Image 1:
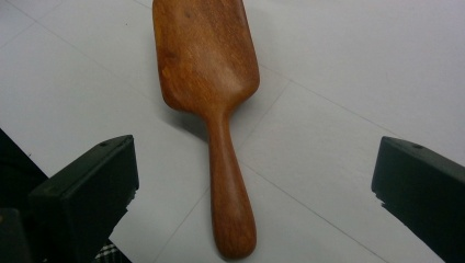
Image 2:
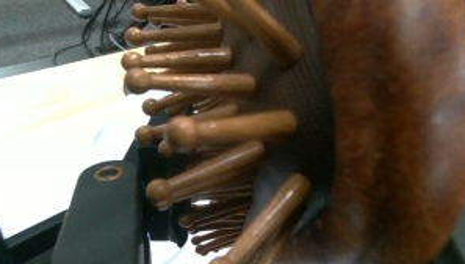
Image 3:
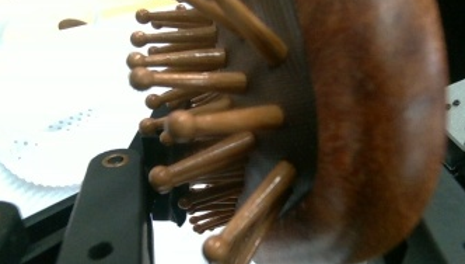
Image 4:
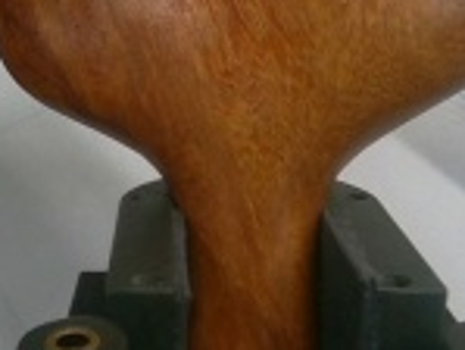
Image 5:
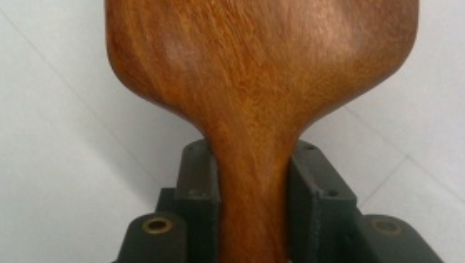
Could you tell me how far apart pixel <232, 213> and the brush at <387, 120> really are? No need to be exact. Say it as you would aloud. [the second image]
Fifty-nine millimetres.
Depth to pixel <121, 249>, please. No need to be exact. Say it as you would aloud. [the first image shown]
One hundred seventy-nine millimetres.
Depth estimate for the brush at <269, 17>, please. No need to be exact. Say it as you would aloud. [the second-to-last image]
Seventy-six millimetres.
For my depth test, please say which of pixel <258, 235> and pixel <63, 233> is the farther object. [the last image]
Pixel <63, 233>.
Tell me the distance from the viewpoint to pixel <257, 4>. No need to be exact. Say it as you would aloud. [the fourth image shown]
Seventy-six millimetres.
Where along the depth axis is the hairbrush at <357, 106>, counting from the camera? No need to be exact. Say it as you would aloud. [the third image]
Fifty millimetres.
